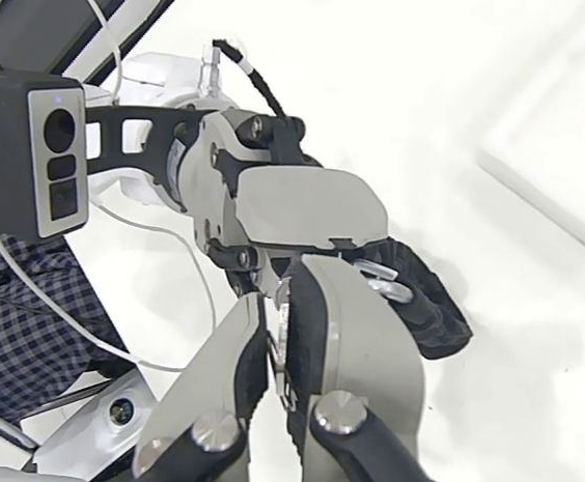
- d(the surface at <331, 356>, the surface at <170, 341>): 47.0 centimeters
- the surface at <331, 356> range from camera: 9.8 centimeters
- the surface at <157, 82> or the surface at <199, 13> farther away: The surface at <199, 13>
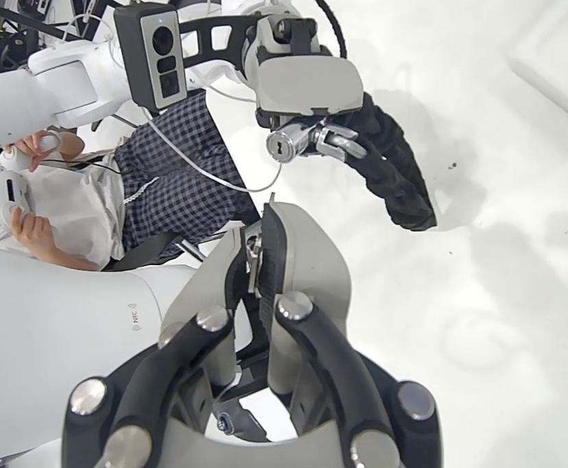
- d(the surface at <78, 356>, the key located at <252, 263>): 35.3 centimeters
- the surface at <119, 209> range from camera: 87.4 centimeters
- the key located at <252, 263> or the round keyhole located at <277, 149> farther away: The round keyhole
